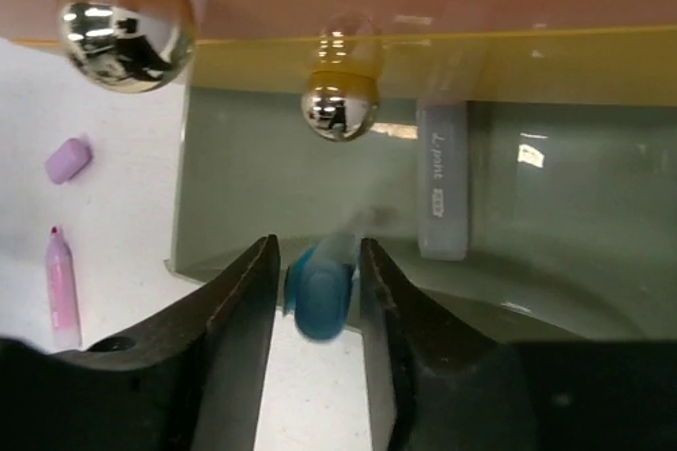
Q1. How far across, left or right, is the pink marker at (x=59, y=257) from the jaws in m? Round it.
A1. left by 0.23

Q2. From the tips of the fingers, how far forward along the approach axis is the pink marker at (x=59, y=257) in m? Round it.
A2. 0.15

